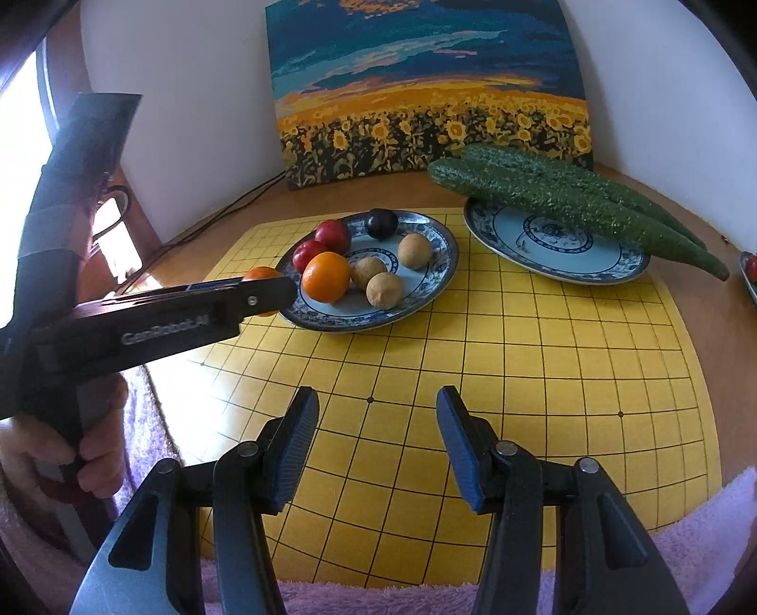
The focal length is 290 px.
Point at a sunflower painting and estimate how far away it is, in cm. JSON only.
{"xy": [382, 86], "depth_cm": 32.4}
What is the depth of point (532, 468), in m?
0.064
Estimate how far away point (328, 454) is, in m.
0.135
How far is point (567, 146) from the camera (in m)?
0.305
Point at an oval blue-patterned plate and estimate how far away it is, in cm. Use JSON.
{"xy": [350, 312], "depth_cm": 19.6}
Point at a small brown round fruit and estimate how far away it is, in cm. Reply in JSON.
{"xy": [384, 289], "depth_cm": 17.7}
